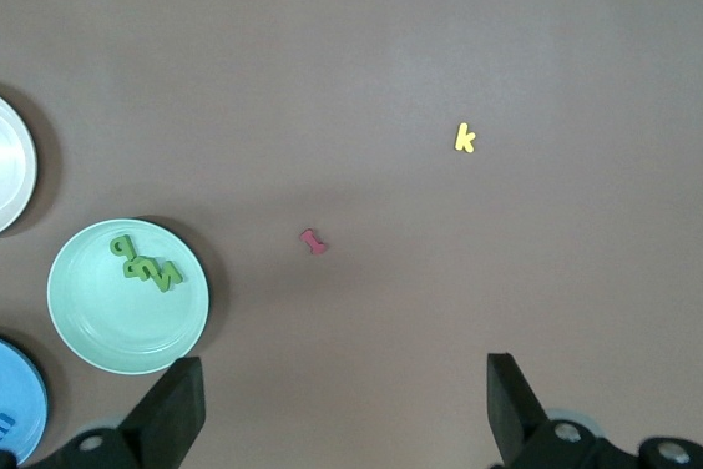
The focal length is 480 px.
Question: Along the approach direction, how far is the red letter past the fingertips? Use cm. Digits only.
Answer: 43.7

Question: Gripper pointing at the red letter with under 4.9 centimeters of offset from its axis? (yes/no)
Answer: no

